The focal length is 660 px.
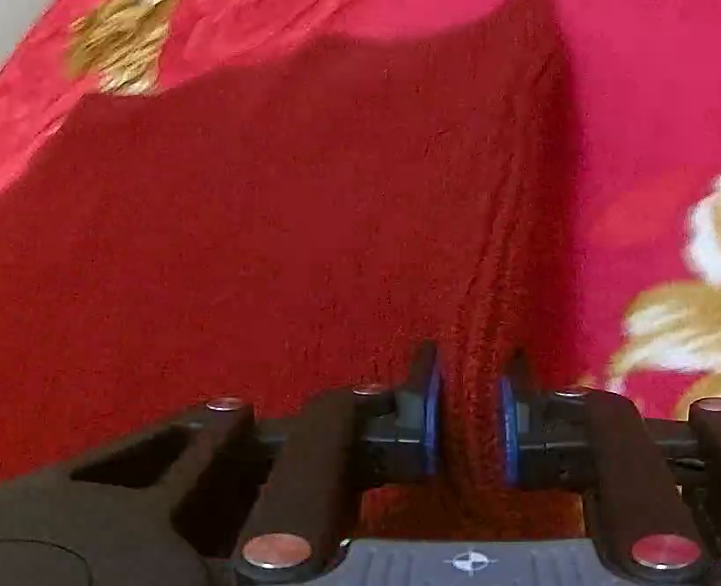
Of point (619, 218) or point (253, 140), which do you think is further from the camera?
point (253, 140)

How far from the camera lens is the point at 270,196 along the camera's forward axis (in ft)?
0.996

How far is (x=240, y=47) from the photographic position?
0.451 meters

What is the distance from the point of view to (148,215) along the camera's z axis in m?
0.347

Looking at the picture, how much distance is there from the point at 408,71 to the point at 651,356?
17.7 centimetres

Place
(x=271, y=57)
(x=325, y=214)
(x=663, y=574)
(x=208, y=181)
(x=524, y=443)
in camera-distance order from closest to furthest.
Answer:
(x=663, y=574) < (x=524, y=443) < (x=325, y=214) < (x=208, y=181) < (x=271, y=57)

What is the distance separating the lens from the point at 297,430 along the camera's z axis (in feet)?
0.297

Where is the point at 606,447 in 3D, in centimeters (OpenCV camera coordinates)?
(3.1, 2.1, 8.0)

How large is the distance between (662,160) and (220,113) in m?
0.245

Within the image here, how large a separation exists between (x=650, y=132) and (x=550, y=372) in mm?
117

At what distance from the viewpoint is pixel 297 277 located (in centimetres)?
26.8

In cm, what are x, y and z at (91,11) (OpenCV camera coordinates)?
(-32.3, -30.6, 66.5)

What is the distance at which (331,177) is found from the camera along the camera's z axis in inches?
11.40

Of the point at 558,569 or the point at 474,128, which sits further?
the point at 474,128

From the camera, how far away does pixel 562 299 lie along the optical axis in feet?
0.802

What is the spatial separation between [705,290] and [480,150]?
103 mm

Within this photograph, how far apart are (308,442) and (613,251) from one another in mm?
192

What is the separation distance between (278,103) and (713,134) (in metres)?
0.221

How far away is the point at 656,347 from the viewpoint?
0.218 metres

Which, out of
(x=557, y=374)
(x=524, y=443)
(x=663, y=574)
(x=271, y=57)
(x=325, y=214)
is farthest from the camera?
(x=271, y=57)

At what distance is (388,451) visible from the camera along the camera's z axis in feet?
0.313

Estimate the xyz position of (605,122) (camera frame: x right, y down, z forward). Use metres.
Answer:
(0.109, -0.076, 0.273)

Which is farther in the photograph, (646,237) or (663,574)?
(646,237)
